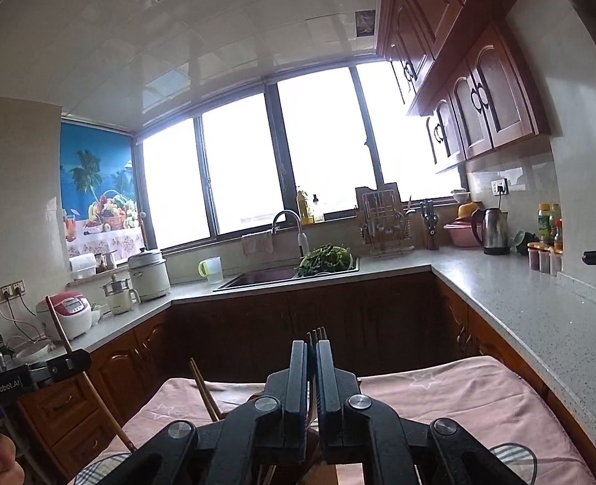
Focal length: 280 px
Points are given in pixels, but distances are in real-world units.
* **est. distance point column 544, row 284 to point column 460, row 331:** 34.7 centimeters
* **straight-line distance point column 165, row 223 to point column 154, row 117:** 101.3 centimeters
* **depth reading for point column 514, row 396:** 31.0 centimeters
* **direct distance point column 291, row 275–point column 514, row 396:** 138.0 centimeters
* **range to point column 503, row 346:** 49.2 centimeters
